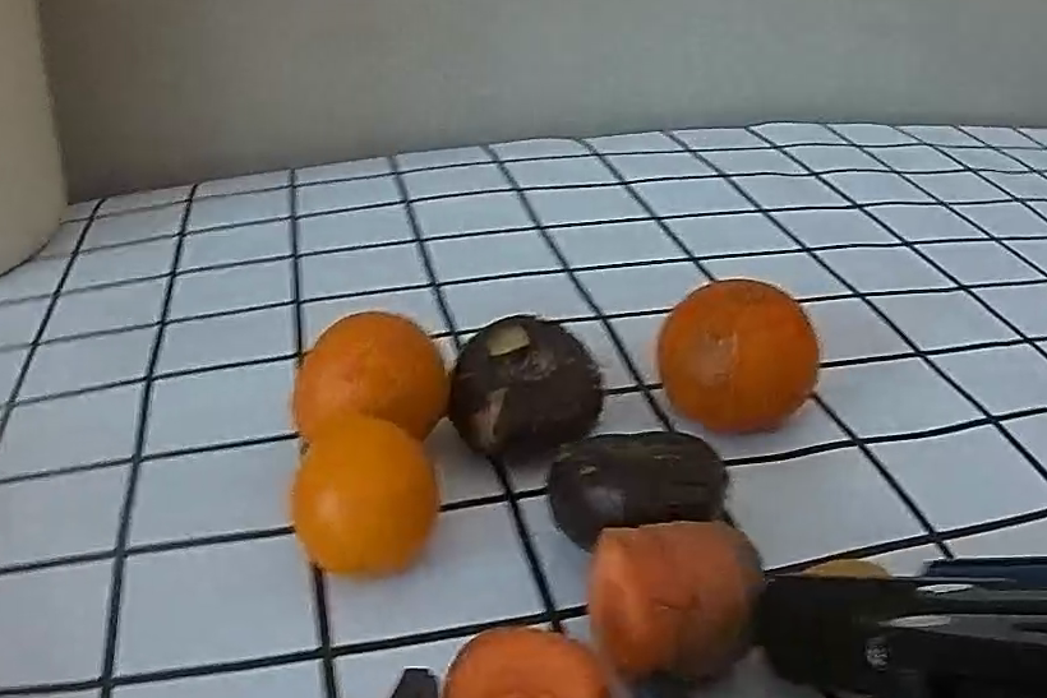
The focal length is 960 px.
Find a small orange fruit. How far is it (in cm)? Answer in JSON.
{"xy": [734, 347], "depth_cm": 23.3}
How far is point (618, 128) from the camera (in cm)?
47.7
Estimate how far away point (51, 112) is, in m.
0.359
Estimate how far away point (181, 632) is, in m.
0.192
